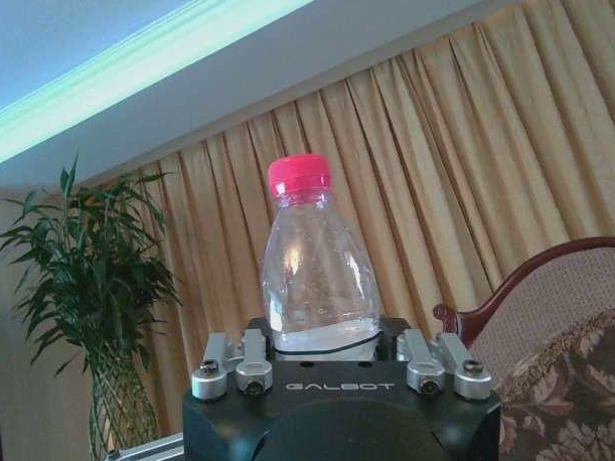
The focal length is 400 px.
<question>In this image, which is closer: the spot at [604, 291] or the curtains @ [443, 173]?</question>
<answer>the spot at [604, 291]</answer>
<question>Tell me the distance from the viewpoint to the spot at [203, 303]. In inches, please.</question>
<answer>99.2 in</answer>
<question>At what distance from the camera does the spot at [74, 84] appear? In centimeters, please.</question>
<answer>196.7 cm</answer>
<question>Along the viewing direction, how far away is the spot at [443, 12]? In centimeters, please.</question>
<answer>189.0 cm</answer>
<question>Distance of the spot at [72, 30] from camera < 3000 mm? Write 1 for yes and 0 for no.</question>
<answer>1</answer>
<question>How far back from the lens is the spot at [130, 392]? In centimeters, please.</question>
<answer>188.9 cm</answer>
